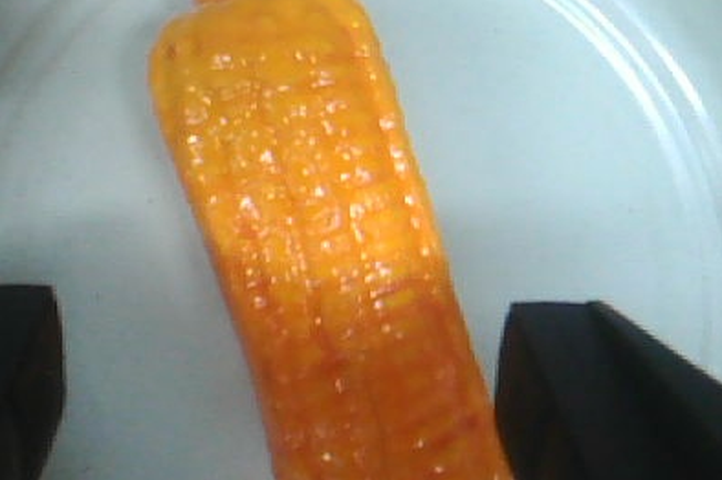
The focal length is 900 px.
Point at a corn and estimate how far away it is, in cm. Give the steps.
Location: (281, 120)
Opposite edges: (241, 339), (447, 273)
Size in pixels = √((447 − 241)² + (339 − 273)²) = 216 px
Real size ≈ 3.6 cm
Depth = focal length × real size / size in pixels = 900 × 3.6 / 216 = 15.0 cm
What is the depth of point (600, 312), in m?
0.104
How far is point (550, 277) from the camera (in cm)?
19.7
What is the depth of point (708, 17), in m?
0.195
